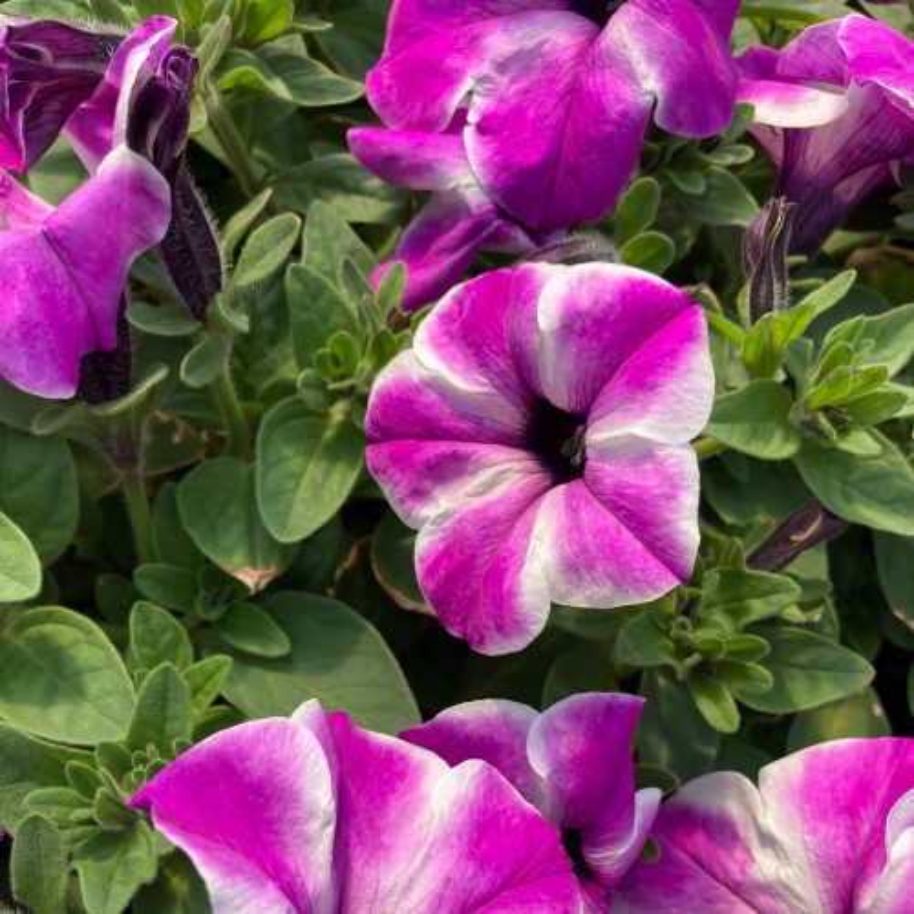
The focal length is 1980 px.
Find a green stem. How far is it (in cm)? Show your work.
Location: (234, 148)
Edges: (214, 105), (256, 192)
Apparent span = sqrt((256 - 214)**2 + (192 - 105)**2) = 97 px
Actual span ~ 1.9 cm
Depth = focal length * actual span / apparent span = 1980 * 1.9 / 97 = 38.8 cm
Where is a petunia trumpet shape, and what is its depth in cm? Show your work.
Location: (353, 825)
Edges: (141, 792), (569, 861)
Apparent span = sqrt((569 - 141)**2 + (861 - 792)**2) = 434 px
Actual span ~ 6.7 cm
Depth = focal length * actual span / apparent span = 1980 * 6.7 / 434 = 30.6 cm
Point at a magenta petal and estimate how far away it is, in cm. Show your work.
Location: (117, 92)
Edges: (79, 156), (163, 17)
Apparent span = sqrt((163 - 79)**2 + (156 - 17)**2) = 162 px
Actual span ~ 2.6 cm
Depth = focal length * actual span / apparent span = 1980 * 2.6 / 162 = 31.8 cm
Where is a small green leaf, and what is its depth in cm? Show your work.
Location: (304, 468)
Edges: (287, 542), (317, 414)
Apparent span = sqrt((317 - 287)**2 + (542 - 414)**2) = 131 px
Actual span ~ 2.4 cm
Depth = focal length * actual span / apparent span = 1980 * 2.4 / 131 = 36.3 cm
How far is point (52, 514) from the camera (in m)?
0.366
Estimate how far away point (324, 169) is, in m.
0.403
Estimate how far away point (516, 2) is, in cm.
36.7
